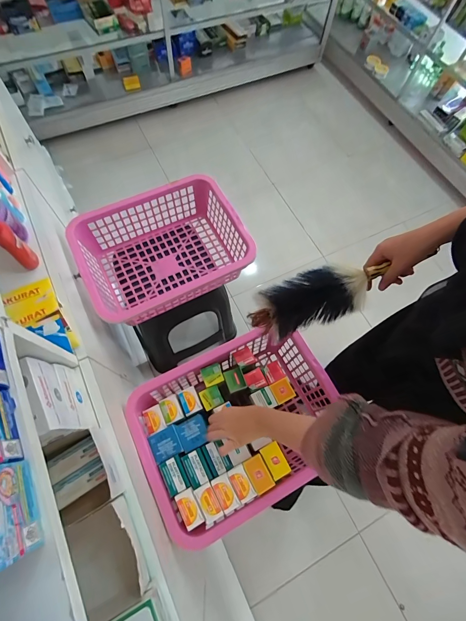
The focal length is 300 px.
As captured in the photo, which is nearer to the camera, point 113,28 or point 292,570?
point 292,570

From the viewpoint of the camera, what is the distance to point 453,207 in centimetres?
149.5

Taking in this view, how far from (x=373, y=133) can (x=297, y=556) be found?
6.914ft

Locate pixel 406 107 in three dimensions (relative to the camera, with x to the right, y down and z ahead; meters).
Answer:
(0.966, -1.129, 1.681)

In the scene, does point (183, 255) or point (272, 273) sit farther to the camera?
point (272, 273)

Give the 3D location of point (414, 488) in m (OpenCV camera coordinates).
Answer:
(0.145, 0.143, 0.241)

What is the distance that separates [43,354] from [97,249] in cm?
47.3

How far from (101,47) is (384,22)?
1598 millimetres

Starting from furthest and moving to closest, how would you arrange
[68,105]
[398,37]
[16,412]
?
1. [398,37]
2. [68,105]
3. [16,412]

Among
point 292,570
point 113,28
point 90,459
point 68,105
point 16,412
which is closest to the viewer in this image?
point 16,412

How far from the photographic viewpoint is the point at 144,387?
0.631 meters

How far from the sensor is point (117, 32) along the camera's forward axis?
139.8 cm

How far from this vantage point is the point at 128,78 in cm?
158.3

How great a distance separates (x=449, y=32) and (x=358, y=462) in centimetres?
235.5

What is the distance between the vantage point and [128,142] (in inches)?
61.37

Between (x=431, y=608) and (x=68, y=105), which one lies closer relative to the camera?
(x=431, y=608)

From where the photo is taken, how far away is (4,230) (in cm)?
52.7

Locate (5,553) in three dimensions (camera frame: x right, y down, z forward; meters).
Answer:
(-0.169, 0.181, 0.225)

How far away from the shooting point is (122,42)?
139.5 cm

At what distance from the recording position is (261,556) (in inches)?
40.92

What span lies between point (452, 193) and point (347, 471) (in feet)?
5.611

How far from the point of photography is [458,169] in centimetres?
150.9

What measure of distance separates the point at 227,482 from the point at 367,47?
2252 millimetres
